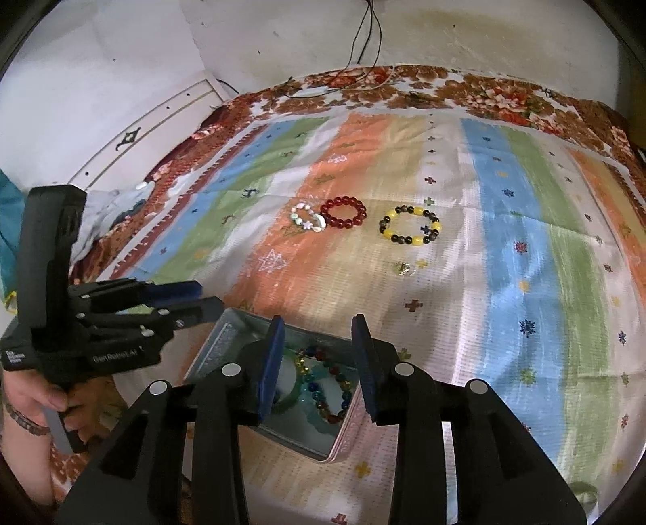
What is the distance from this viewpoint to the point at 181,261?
1.259ft

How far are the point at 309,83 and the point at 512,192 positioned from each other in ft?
3.092

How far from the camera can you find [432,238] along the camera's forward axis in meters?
0.293

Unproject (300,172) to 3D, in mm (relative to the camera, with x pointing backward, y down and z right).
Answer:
(-475, -185, -44)

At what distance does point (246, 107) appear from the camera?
90.6 centimetres

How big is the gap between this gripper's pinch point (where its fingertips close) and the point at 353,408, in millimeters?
62

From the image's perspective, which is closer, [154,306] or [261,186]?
[154,306]

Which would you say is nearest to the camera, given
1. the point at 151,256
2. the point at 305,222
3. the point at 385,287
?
the point at 385,287

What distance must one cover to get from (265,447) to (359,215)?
31.5 centimetres

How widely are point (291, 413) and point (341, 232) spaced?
0.242 m

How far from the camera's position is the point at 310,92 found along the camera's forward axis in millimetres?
830

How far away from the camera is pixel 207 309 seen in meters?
0.159

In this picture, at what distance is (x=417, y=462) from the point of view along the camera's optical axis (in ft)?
0.133

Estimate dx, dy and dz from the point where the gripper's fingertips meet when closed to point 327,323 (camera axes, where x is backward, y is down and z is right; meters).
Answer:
(-0.134, 0.027, 0.005)

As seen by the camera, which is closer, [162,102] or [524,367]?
[524,367]

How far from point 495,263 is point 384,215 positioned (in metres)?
0.169

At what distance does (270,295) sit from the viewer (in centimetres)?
30.5

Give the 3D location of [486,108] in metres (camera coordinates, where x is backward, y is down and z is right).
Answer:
(-0.521, -0.477, 0.502)

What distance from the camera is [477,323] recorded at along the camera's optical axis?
8.39 inches

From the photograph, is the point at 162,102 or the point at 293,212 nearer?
the point at 293,212

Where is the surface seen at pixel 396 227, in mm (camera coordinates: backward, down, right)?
(-325, -50, 101)

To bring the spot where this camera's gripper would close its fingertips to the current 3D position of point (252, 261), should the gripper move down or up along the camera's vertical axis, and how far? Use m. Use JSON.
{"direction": "up", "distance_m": 0.042}

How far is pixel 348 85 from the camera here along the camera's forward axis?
0.778m

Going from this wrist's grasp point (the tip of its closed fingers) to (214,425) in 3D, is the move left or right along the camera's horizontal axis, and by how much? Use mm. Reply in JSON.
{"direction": "left", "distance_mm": 29}

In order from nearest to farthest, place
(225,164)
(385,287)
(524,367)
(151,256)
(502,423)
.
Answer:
(502,423) → (524,367) → (385,287) → (151,256) → (225,164)

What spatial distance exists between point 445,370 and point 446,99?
0.788 meters

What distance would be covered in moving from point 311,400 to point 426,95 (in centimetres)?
86.6
